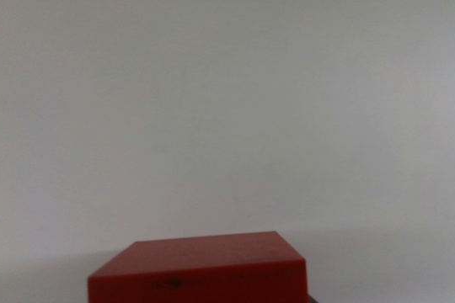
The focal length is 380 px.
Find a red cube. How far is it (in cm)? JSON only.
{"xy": [200, 268], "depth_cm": 10.4}
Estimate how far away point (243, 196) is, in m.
0.166
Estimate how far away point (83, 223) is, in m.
0.168
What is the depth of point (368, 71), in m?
0.159
